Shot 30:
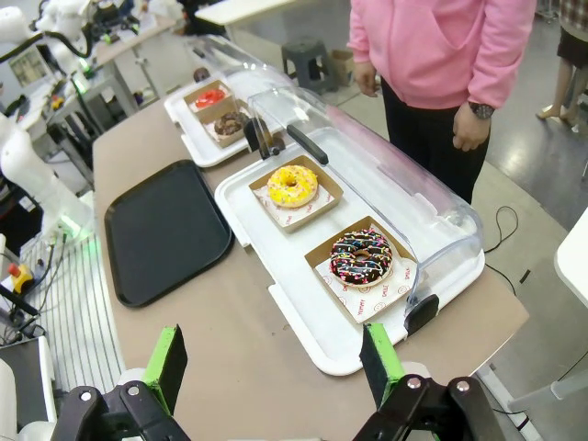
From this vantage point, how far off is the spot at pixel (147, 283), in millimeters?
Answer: 593mm
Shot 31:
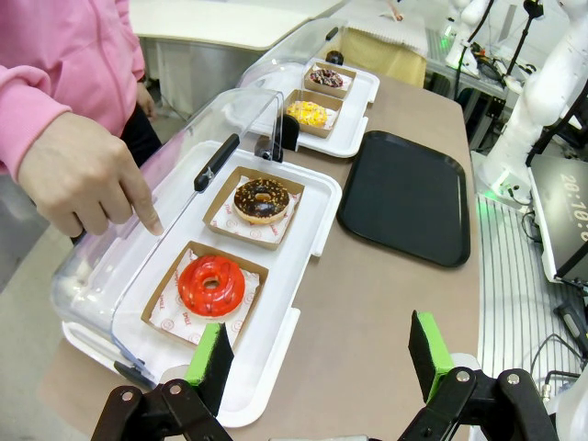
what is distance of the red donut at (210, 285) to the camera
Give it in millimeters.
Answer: 456mm
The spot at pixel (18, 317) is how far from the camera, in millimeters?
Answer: 1176mm
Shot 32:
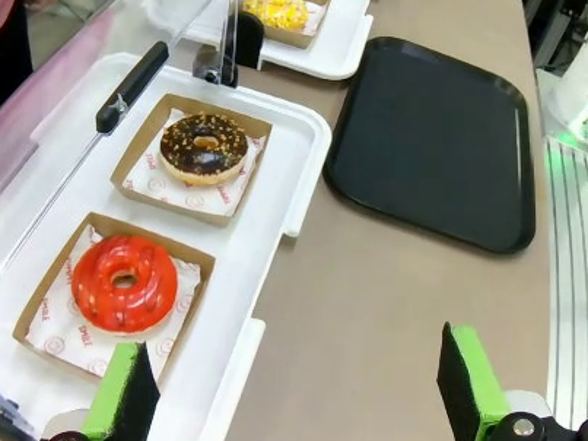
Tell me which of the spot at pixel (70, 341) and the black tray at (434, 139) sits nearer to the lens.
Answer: The spot at pixel (70, 341)
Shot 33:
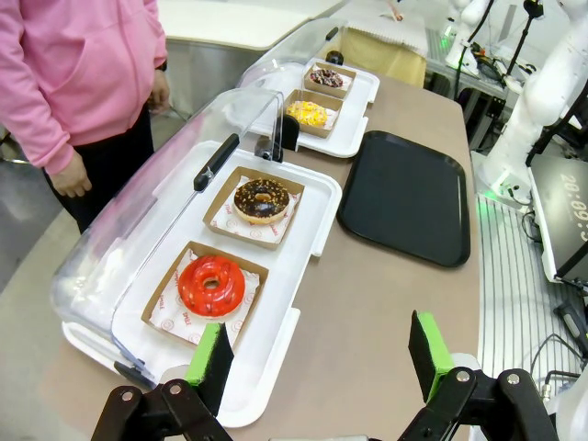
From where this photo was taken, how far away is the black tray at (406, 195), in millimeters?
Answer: 659mm
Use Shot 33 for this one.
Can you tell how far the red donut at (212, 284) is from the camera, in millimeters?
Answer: 448mm
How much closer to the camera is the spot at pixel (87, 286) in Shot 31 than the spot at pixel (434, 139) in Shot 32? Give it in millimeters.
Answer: 396mm
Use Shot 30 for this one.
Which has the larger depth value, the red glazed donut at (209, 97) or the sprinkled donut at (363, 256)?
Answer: The red glazed donut
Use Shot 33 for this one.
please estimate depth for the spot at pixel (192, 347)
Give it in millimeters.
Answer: 403mm
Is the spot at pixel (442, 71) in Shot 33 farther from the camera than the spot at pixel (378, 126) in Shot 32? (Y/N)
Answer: Y
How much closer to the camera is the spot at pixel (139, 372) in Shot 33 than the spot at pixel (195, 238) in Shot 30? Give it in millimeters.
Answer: 293mm
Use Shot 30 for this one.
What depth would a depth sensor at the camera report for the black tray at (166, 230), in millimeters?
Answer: 666mm
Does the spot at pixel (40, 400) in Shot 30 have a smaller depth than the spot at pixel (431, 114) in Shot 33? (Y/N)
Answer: Y
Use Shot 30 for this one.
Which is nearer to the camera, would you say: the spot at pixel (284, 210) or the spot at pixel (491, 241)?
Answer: The spot at pixel (284, 210)
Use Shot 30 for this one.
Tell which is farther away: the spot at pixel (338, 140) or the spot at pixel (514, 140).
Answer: The spot at pixel (514, 140)
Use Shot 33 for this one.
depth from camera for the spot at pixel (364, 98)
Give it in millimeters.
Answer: 880mm
